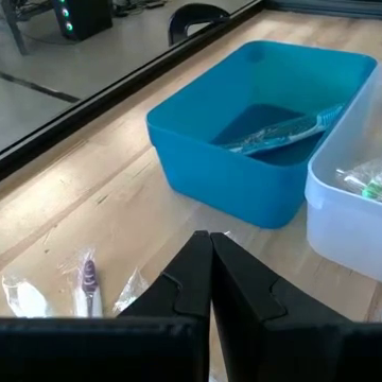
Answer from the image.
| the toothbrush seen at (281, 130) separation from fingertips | 250 mm |
